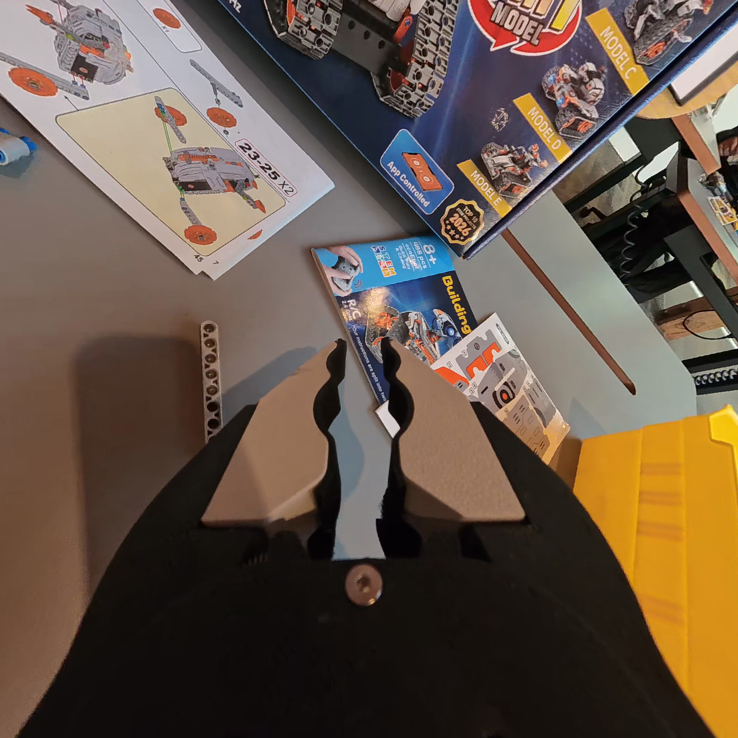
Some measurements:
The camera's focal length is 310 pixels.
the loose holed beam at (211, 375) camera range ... 6.2 inches
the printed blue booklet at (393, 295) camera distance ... 8.9 inches
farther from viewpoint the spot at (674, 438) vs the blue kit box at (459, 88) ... the spot at (674, 438)
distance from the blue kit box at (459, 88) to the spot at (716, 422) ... 11.3 inches
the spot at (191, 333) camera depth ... 6.2 inches
